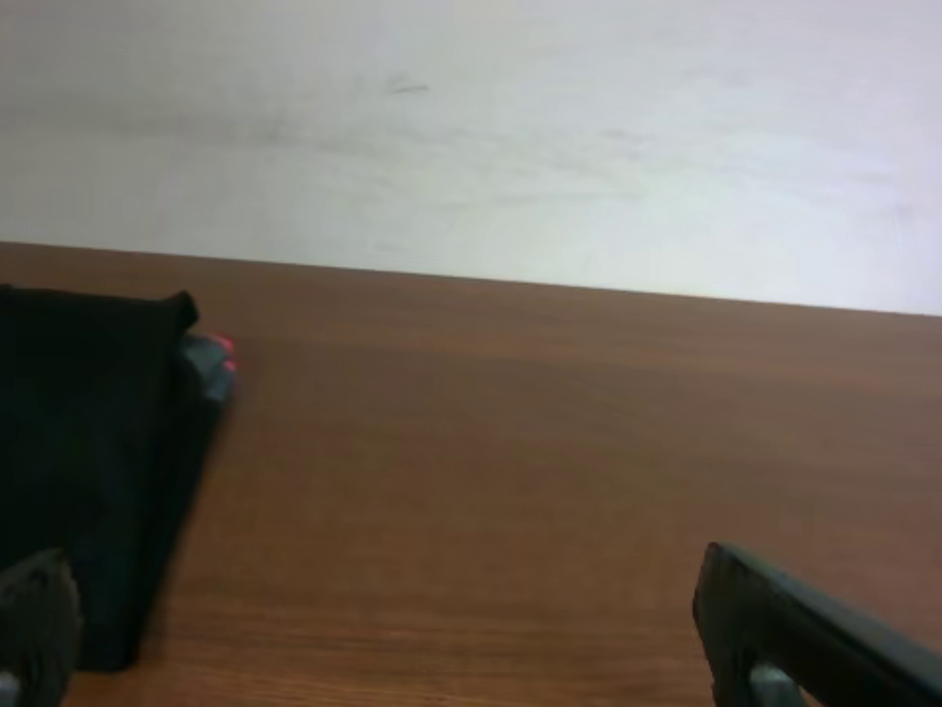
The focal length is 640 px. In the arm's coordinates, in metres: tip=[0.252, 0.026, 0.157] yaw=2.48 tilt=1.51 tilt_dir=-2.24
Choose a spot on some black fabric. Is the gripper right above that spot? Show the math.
Black fabric: pixel (22, 452)
Going straight down, the gripper lands: below the image
Error right in the image ≈ -0.176 m
Error up in the image ≈ 0.184 m
Image right, in the arm's axes = (cos(yaw), sin(yaw)) = (cos(2.48), sin(2.48)) = (-0.789, 0.614)
Image up, in the arm's axes = (-sin(yaw), cos(yaw)) = (-0.614, -0.789)
Move = error right * image right + error up * image up = -0.176 * (-0.789, 0.614) + 0.184 * (-0.614, -0.789) = (0.026, -0.253) m
Target = tip + move = (0.252, 0.026) + (0.026, -0.253) = (0.278, -0.227) m
Length of the move = sqrt(0.026^2 + (-0.253)^2) = 0.254 m
Lined up (within 0.02 m)? 0.254 >= 0.02, so no
